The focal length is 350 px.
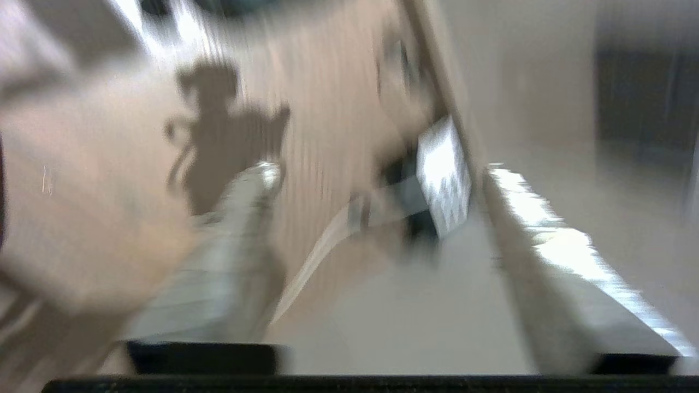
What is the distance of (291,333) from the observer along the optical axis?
749 mm

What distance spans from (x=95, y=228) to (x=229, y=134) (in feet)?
0.793

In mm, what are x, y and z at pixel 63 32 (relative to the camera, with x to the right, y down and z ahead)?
(-346, -200, 420)

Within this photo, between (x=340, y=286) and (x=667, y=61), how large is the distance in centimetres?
63.4

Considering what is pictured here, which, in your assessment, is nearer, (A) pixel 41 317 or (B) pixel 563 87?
(B) pixel 563 87

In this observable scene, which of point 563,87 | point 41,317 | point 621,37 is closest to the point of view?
point 621,37

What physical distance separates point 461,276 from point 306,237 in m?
0.298

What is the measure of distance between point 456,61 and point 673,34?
290 mm

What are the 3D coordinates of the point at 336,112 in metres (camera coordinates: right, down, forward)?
(-0.025, -0.146, 0.599)

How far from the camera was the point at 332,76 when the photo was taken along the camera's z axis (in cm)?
57.1

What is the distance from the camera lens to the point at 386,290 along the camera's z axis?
707 mm

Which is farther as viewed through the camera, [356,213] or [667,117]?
[356,213]

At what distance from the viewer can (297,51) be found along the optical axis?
0.534 meters

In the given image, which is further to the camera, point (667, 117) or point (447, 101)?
point (447, 101)

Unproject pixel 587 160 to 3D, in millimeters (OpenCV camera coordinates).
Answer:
(289, -47, 426)

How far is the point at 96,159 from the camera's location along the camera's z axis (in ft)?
1.596

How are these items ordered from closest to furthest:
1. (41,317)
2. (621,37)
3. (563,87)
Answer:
(621,37) → (563,87) → (41,317)

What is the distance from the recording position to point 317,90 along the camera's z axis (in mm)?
570

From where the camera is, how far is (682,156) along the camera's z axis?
1.049 ft

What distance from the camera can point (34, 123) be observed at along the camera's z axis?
1.453ft

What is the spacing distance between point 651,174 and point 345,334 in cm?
53.7

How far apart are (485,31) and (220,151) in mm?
412

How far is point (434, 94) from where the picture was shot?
2.070 feet
